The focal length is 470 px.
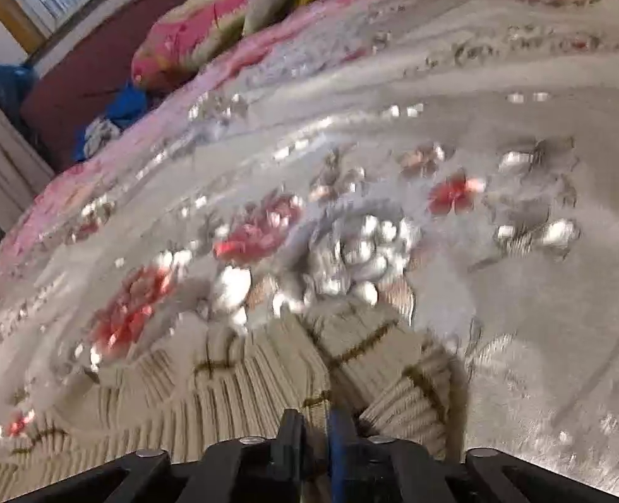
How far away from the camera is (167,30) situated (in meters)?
1.503

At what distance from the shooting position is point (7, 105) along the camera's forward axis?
6.211 ft

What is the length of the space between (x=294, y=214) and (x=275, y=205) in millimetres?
28

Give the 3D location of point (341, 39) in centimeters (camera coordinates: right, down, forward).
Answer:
(4.1, -28.7, 59.2)

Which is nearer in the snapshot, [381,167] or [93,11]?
[381,167]

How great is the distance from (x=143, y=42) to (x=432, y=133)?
1806 mm

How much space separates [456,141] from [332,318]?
16.1 cm

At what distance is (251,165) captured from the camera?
1.426 feet

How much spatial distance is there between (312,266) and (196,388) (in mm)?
100

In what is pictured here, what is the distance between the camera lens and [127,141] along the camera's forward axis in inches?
37.46

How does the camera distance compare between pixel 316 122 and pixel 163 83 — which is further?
pixel 163 83

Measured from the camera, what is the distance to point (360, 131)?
0.375 m

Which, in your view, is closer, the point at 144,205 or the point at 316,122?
the point at 316,122

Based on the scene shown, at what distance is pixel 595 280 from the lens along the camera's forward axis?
172 mm

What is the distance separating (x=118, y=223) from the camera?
1.798ft

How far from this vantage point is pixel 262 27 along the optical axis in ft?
4.346

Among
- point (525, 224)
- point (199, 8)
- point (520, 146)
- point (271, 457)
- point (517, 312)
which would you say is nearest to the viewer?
point (271, 457)

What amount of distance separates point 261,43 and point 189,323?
749 mm

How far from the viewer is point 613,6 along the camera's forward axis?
343 millimetres

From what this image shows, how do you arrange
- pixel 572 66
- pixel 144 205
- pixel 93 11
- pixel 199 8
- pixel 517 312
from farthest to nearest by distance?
pixel 93 11
pixel 199 8
pixel 144 205
pixel 572 66
pixel 517 312

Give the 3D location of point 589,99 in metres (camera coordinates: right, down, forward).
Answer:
(0.183, -0.106, 0.262)

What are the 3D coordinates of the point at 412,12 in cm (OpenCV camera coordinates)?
(12.8, -31.0, 54.2)

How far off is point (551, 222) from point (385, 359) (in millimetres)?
107
